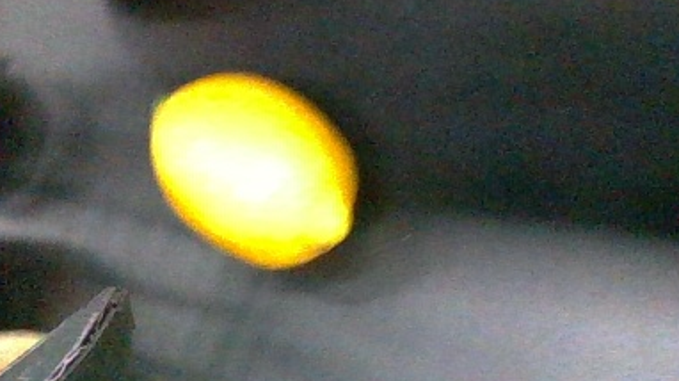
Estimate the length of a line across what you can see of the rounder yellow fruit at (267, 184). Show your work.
Actual size ~ 8.5 cm
Edge pixels: (191, 82), (319, 253)
Size in pixels = sqrt((319 - 191)**2 + (253 - 82)**2) = 214 px
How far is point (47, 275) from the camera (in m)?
0.339
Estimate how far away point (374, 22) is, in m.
0.337
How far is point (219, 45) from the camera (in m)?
0.361
